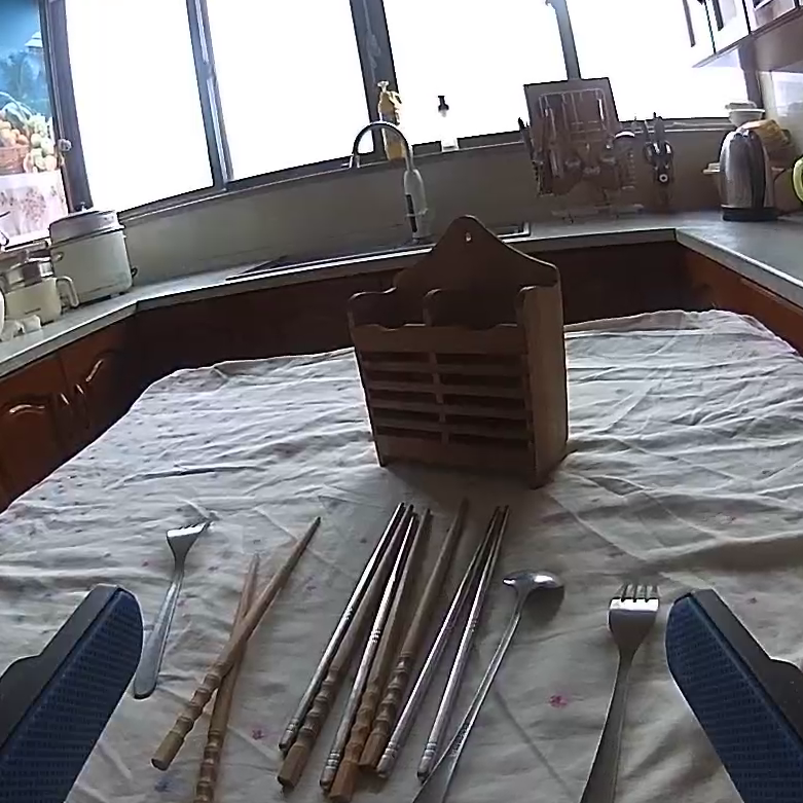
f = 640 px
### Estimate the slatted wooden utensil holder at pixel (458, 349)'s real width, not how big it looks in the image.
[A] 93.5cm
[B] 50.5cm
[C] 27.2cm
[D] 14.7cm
[D]

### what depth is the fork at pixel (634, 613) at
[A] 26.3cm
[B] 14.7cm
[A]

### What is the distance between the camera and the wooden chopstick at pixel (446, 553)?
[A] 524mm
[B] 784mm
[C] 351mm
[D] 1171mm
[C]

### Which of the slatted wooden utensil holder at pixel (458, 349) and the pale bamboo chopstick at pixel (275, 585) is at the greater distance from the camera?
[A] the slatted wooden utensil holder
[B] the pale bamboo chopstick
[A]

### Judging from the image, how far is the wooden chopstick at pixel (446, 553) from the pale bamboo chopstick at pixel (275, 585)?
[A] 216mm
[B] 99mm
[B]

